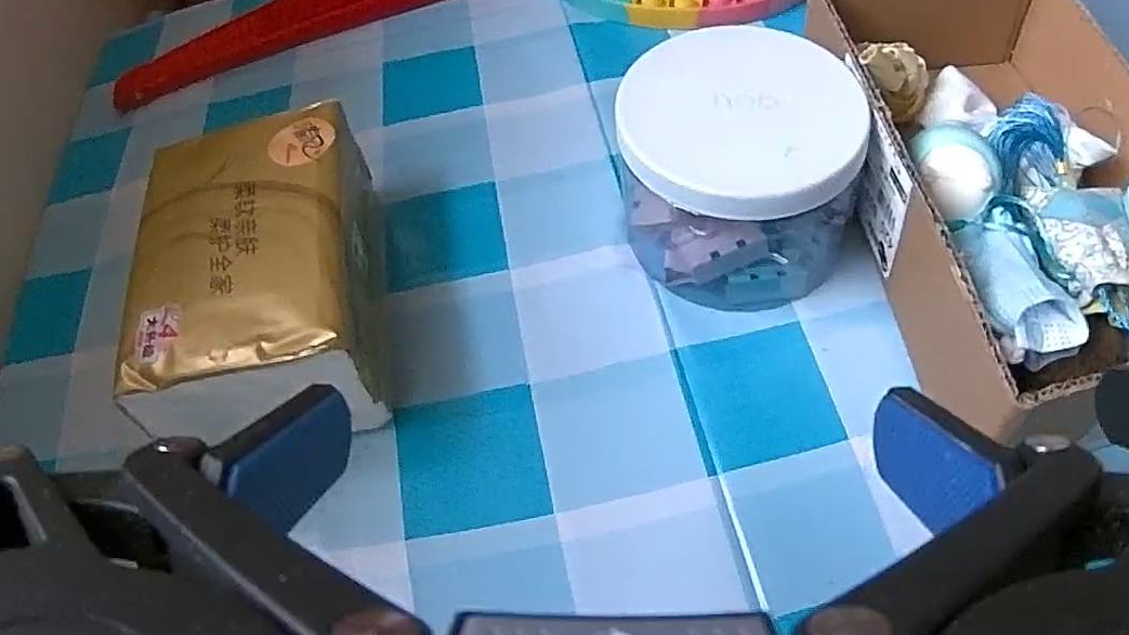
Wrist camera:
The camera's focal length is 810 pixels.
Q1. To get the gold tissue pack sliding toward the white-lidded jar, which side of it do I hit, left or right, camera view?
A1. left

Q2. If a card slides sideways across the lens and the white-lidded jar is still visible after the gold tissue pack is hidden, which side did the card come from, left or right?
A2. left

Q3. If this photo were flipped upside down, would the white-lidded jar appear below the gold tissue pack?
A3. yes

Q4. If someone viewed this photo upside down, would the gold tissue pack look lower than the white-lidded jar to them?
A4. no

Q5. Should the camera swing right or left to carry the cardboard box at (x=1014, y=29) away from the centre of the view?
A5. left

